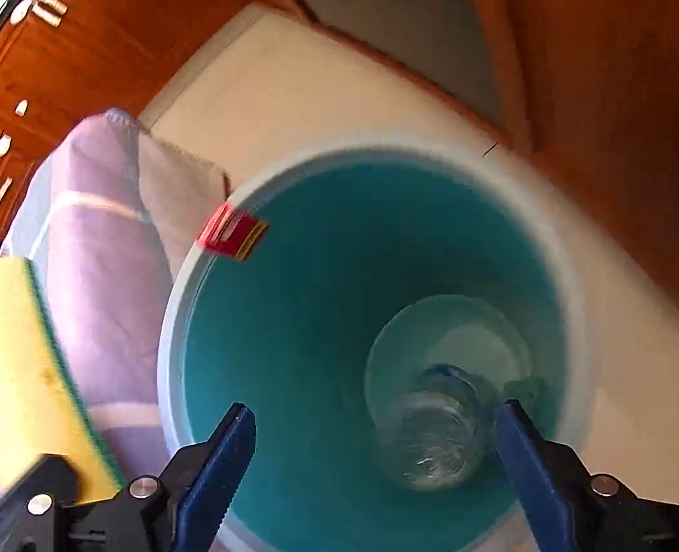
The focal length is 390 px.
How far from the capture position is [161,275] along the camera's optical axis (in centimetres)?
30.6

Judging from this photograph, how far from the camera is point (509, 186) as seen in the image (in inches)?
5.81

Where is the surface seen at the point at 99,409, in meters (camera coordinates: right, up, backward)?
(-0.133, -0.069, -0.177)

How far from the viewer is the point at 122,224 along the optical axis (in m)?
0.31

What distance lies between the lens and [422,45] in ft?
1.59

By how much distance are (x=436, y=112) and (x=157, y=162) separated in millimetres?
501

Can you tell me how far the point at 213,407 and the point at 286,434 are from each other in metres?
0.07

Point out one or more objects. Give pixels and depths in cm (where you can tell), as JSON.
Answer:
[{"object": "clear plastic bottle", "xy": [433, 433]}, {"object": "round bin", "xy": [375, 369], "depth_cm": 40.5}, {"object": "red label", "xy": [232, 232], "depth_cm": 23.4}]

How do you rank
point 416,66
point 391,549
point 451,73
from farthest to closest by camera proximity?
1. point 416,66
2. point 451,73
3. point 391,549

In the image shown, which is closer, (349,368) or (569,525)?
(569,525)

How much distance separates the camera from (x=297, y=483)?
0.25 m

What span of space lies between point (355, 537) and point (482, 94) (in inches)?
20.40

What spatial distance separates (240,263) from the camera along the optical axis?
250mm

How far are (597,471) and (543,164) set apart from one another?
1.396ft

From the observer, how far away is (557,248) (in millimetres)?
131

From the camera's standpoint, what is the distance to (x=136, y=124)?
446mm

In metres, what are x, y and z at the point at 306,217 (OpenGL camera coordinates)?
(-0.021, 0.037, -0.249)

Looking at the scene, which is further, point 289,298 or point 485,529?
point 289,298
